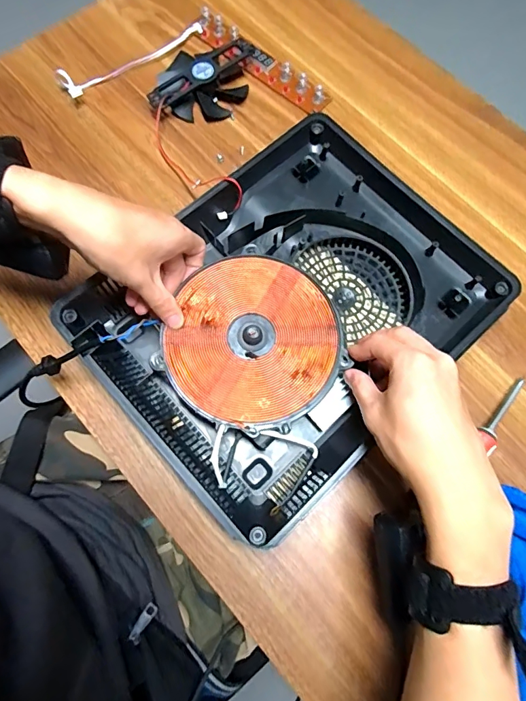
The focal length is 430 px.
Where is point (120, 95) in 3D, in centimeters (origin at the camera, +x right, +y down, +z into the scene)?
(-17.3, -30.9, 50.5)

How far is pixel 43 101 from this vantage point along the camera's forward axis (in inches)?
19.67

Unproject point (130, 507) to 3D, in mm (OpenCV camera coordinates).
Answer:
(-161, 189, 514)

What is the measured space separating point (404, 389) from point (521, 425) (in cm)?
20.2

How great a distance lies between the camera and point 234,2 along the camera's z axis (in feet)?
1.780

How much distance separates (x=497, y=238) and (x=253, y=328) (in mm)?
306

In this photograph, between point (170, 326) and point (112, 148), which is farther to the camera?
point (112, 148)

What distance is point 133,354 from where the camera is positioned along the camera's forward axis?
40.5 cm

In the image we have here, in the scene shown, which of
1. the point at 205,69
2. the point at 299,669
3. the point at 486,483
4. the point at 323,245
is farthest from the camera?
the point at 205,69

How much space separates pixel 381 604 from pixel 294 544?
0.089 m

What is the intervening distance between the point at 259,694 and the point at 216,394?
18.65 inches

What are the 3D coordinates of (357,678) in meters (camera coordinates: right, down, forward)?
(0.078, 0.269, 0.359)

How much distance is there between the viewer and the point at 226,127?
49.9 centimetres

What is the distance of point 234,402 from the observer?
0.359 m

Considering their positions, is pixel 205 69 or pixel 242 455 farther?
pixel 205 69

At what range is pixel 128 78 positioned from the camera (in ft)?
1.680

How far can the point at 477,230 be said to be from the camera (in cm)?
48.0

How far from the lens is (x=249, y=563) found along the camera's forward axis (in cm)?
37.6

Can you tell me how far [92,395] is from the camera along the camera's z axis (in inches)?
15.96

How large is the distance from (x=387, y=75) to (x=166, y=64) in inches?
10.84

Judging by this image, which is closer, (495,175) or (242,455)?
(242,455)

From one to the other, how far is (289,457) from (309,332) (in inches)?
4.43

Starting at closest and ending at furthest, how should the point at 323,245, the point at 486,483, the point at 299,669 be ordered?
the point at 486,483 → the point at 299,669 → the point at 323,245
